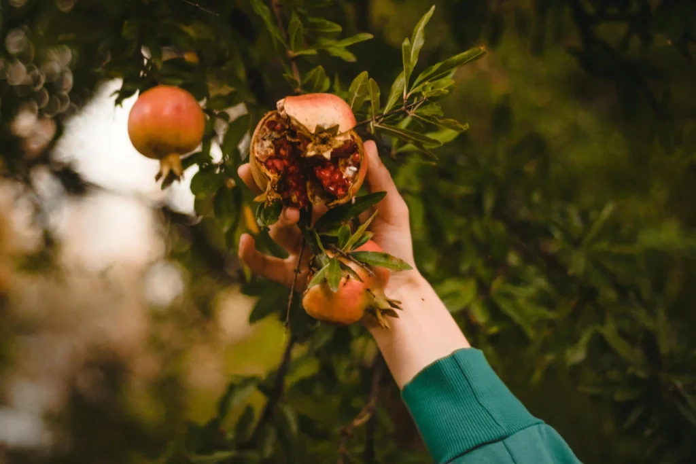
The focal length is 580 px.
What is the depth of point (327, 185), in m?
0.409
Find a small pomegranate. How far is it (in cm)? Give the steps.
Location: (308, 151)
Edges: (257, 198), (354, 117)
Apparent span = √((354 - 257)² + (198 - 117)²) = 126 px
True span ≈ 9.0 cm
Distance = focal length × true span / apparent span = 580 × 9.0 / 126 = 41.4 cm
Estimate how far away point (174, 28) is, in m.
0.506
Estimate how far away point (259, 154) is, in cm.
41.3
